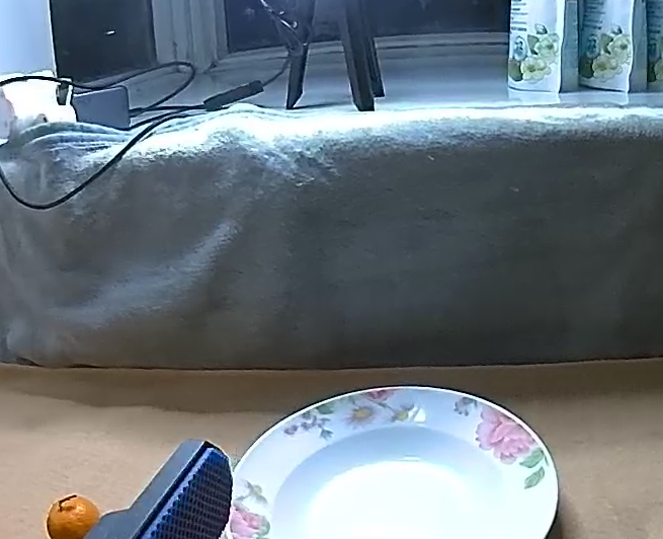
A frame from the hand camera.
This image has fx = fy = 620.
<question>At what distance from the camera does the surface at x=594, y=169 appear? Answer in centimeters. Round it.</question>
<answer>36 centimeters</answer>
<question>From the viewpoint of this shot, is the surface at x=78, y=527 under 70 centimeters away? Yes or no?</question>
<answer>yes</answer>
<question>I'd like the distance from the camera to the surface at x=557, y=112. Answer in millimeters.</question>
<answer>373 millimeters</answer>
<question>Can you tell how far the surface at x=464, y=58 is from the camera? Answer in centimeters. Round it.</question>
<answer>102 centimeters</answer>
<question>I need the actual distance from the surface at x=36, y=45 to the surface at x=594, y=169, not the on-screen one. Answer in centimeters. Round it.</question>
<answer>72 centimeters</answer>
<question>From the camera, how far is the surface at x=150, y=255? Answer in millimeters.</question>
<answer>448 millimeters</answer>
